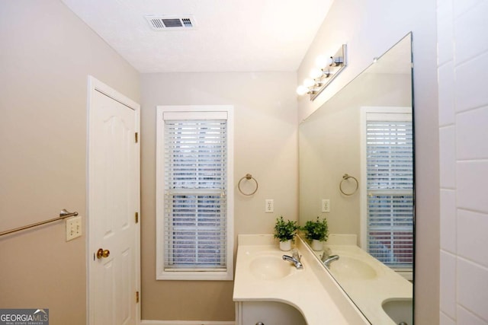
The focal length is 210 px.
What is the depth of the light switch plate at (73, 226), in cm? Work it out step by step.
Edges: (73, 216), (73, 239)
Physical span ≈ 13.5 cm
Apparent span = 239 - 216 = 23 px
Distance from the camera = focal length × physical span / apparent span = 210 × 13.5 / 23 = 123.3 cm
